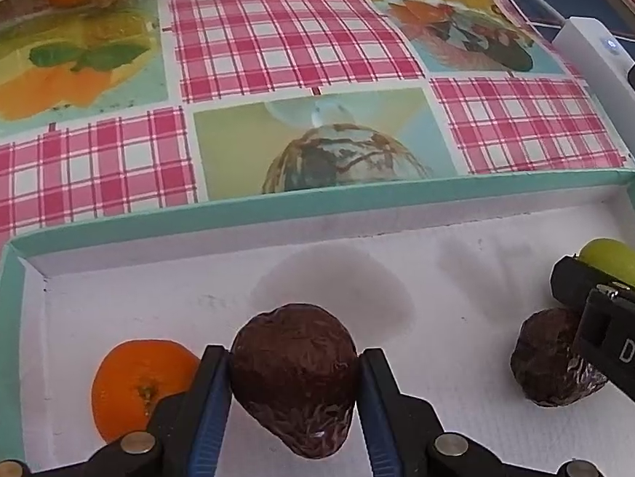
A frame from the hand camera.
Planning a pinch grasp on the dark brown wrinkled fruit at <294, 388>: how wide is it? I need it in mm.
It measures about 36 mm.
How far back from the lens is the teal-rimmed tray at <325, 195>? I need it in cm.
It's 14.8 cm away.
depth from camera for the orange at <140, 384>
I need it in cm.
The orange at <140, 384> sits about 11.1 cm away.
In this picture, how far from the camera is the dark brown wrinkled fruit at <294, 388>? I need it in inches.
3.8 in from the camera.
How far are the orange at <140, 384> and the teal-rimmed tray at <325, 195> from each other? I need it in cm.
Estimated: 8.3 cm.
